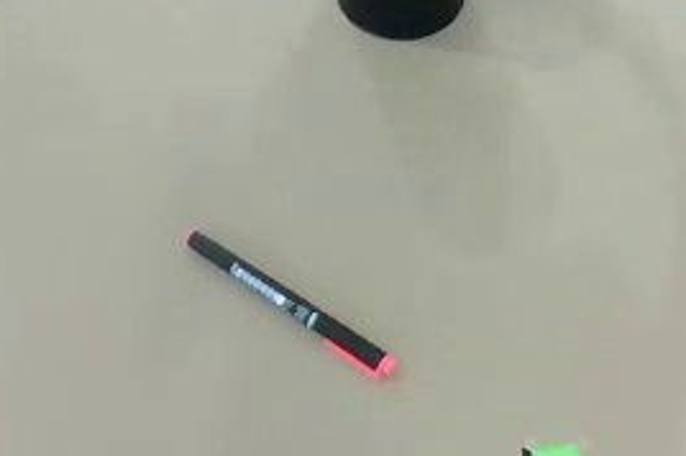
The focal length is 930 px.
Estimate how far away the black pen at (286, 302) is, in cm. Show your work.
Actual size ~ 13.6 cm
Endpoints: (188, 236), (392, 373)
Size in pixels = sqrt((392 - 188)**2 + (373 - 236)**2) = 246 px
Depth = focal length * actual size / size in pixels = 930 * 13.6 / 246 = 51.4 cm
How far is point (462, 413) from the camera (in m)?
0.462
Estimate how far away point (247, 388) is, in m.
0.483
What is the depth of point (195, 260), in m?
0.517
